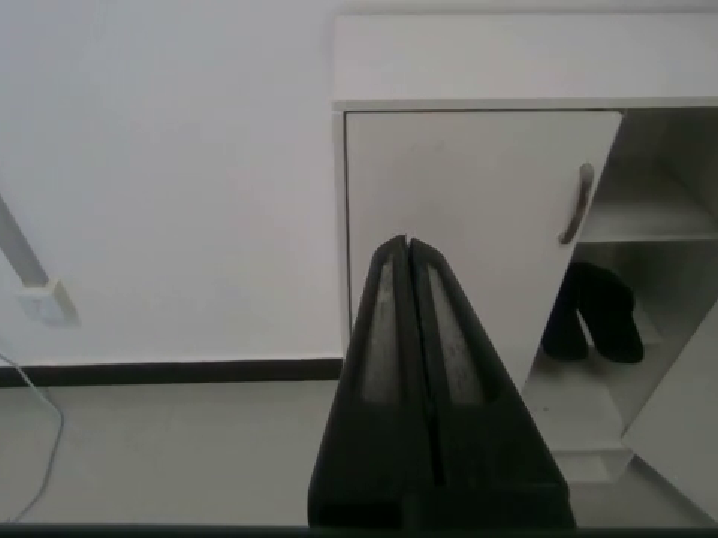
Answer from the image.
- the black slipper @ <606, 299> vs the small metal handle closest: The small metal handle.
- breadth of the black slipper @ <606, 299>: 76 mm.
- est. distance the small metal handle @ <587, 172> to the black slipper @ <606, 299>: 376 mm.
